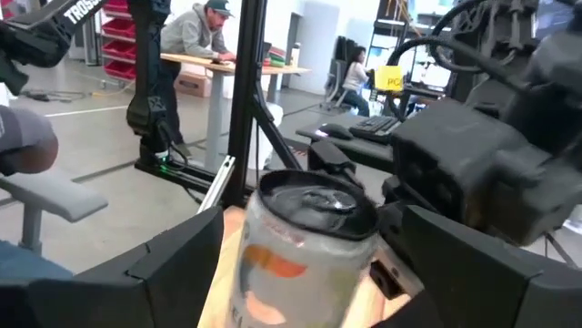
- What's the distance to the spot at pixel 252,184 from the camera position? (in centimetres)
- I'd estimate 68.9 centimetres.
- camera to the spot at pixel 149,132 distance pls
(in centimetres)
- Around 66.3 centimetres.
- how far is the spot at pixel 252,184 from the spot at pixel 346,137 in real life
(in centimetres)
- roughly 45.3 centimetres
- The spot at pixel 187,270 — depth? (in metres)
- The spot at pixel 187,270 sits about 0.078 metres away.
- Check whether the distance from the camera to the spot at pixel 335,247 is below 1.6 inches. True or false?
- false
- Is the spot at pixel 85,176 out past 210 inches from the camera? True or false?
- false
